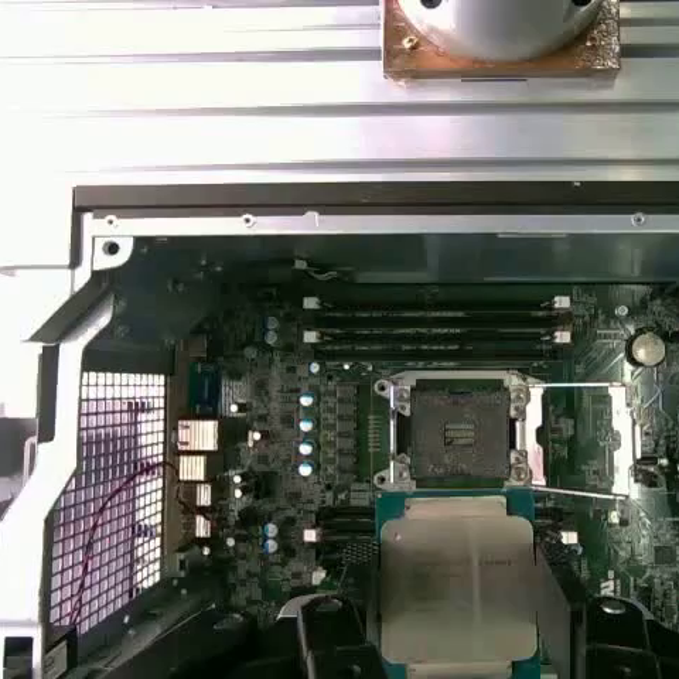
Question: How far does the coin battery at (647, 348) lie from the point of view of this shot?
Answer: Around 33.5 centimetres

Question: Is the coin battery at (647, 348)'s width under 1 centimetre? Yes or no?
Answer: No

